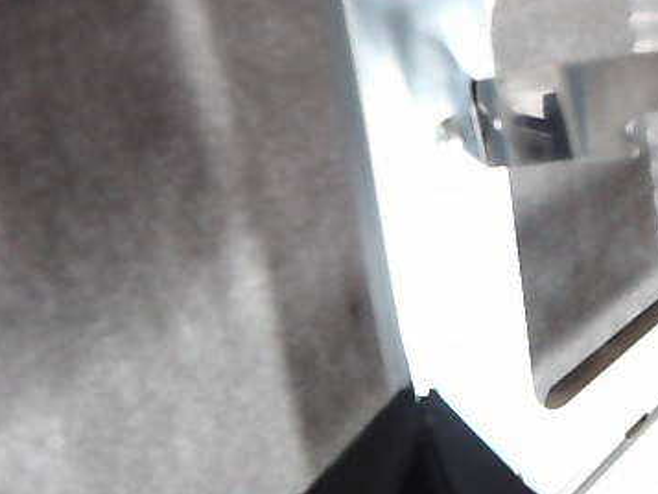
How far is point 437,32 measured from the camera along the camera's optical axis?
0.120m

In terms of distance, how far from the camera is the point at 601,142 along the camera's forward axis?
0.132 m

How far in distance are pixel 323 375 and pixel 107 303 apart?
0.172ft

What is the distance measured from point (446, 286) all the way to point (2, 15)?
7.4 centimetres

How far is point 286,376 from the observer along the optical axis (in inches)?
6.68

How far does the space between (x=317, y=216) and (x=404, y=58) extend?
0.182ft

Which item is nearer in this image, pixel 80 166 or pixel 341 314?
pixel 80 166

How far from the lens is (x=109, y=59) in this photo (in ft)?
0.438

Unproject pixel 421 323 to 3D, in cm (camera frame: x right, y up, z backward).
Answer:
(1.4, -1.2, -12.8)

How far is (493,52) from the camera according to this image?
0.129 meters

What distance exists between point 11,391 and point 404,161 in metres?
0.069

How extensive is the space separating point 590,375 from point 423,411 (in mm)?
70

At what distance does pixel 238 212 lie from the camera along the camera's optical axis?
15.4 cm

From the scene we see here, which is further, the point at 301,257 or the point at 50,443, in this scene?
the point at 301,257

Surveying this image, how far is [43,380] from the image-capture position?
5.38 inches

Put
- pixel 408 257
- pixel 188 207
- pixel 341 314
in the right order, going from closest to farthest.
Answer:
pixel 408 257 → pixel 188 207 → pixel 341 314

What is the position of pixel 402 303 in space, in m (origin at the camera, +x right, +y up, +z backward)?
(0.011, -0.008, -0.125)

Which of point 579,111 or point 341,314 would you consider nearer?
point 579,111

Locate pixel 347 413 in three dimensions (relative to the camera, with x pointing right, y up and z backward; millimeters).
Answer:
(4, -37, -184)

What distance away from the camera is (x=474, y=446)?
0.106 m

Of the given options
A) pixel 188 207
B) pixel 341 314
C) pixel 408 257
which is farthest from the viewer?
pixel 341 314

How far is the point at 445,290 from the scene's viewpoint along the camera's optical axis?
0.427ft
